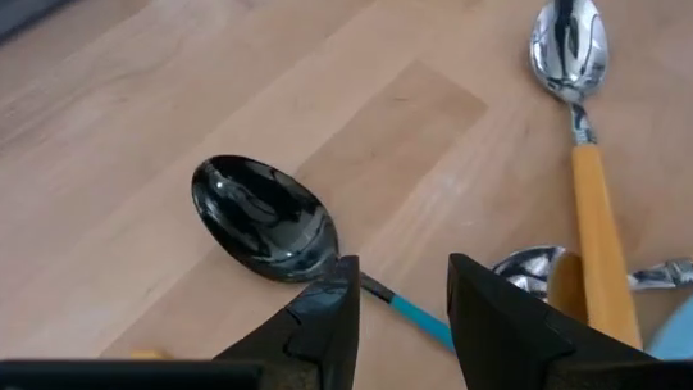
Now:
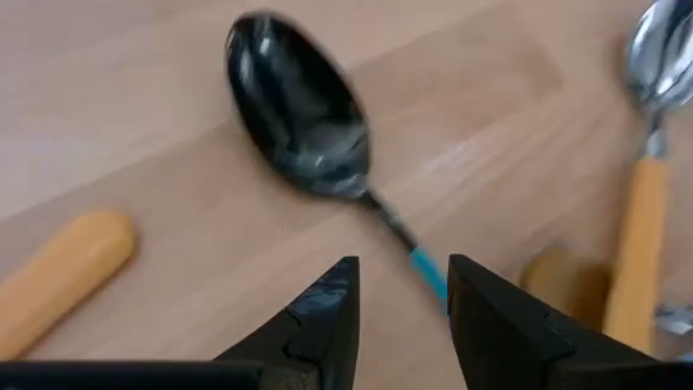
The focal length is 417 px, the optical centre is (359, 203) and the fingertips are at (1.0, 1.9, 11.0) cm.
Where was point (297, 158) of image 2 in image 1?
[270, 259]
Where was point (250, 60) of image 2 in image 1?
[212, 200]
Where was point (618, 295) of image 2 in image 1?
[591, 277]
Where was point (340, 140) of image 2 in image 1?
[301, 231]
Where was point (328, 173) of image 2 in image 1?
[299, 262]
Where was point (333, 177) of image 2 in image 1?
[305, 264]
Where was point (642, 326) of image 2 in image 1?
[625, 303]
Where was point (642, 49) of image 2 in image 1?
[544, 54]
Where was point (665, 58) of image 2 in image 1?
[564, 56]
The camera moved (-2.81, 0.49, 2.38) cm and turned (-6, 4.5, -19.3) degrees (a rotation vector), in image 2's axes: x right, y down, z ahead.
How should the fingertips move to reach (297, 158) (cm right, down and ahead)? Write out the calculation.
Same point in image 1: (270, 259)
Lens distortion: small
With the camera's turn undone = (270, 259) rotated by (6, -4.5, 19.3) degrees = (230, 178)
Parallax in x = 230 − 297 = -67 px
Pixels from centre = 230 − 359 = -129 px
Depth = (focal length × move right − pixels from centre × move ahead) ÷ parallax = (417 × (-2.81) − (-129) × 2.38) ÷ (-67) = (-1171.77 − (-307.02)) ÷ (-67) = -864.75 ÷ (-67) = 12.9 cm
Right of the camera = (x − centre x) × depth ÷ focal length = (297 − 359) × 12.9 ÷ 417 = -1.9 cm
Down from the camera = (y − centre y) × depth ÷ focal length = (158 − 203) × 12.9 ÷ 417 = -1.4 cm
Offset = (right, down, depth) − fingertips = (-1.9, -1.4, 12.9) − (1.0, 1.9, 11.0) = (-2.9, -3.3, 1.9) cm
Between the fingers? no
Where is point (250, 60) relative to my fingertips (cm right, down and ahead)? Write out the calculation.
Same point in image 1: (212, 200)
Lens distortion: small
With the camera's turn undone = (212, 200) rotated by (6, -4.5, 19.3) degrees = (190, 100)
Parallax in x = 190 − 250 = -60 px
Pixels from centre = 190 − 359 = -169 px
Depth = (focal length × move right − pixels from centre × move ahead) ÷ parallax = (417 × (-2.81) − (-169) × 2.38) ÷ (-60) = (-1171.77 − (-402.22)) ÷ (-60) = -769.55 ÷ (-60) = 12.8 cm
Right of the camera = (x − centre x) × depth ÷ focal length = (250 − 359) × 12.8 ÷ 417 = -3.3 cm
Down from the camera = (y − centre y) × depth ÷ focal length = (60 − 203) × 12.8 ÷ 417 = -4.4 cm
Offset = (right, down, depth) − fingertips = (-3.3, -4.4, 12.8) − (1.0, 1.9, 11.0) = (-4.3, -6.3, 1.8) cm
Between the fingers? no
